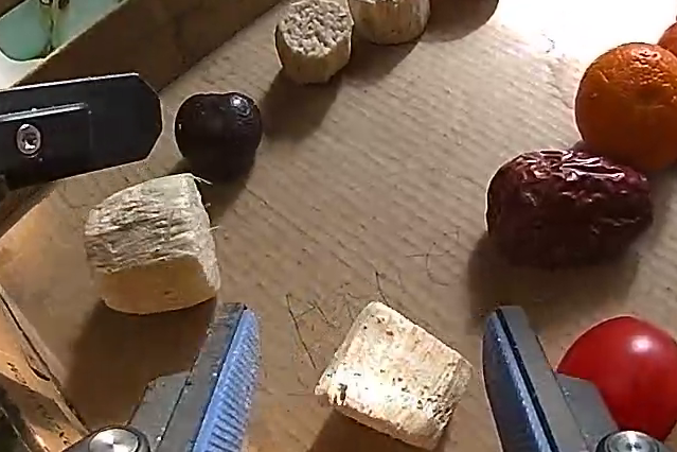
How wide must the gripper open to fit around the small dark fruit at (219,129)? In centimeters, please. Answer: 2.6
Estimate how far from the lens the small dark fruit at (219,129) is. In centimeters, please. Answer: 18.7
